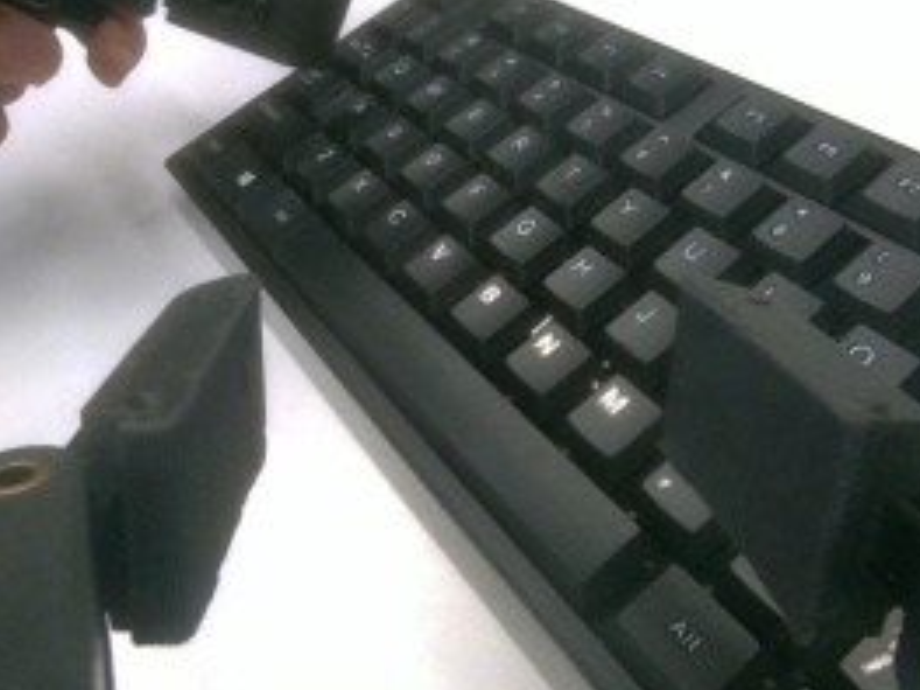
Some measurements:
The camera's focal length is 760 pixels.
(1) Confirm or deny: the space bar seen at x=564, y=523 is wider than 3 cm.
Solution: no
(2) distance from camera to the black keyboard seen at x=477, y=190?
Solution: about 19.3 cm
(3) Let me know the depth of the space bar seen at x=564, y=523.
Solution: about 13.6 cm
